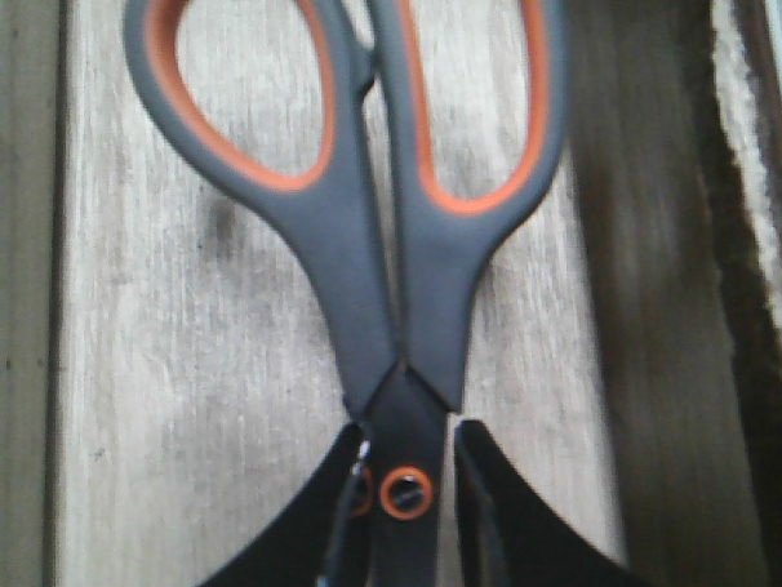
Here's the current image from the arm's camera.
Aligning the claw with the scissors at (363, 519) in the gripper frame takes 0.01 m left and 0.00 m down.
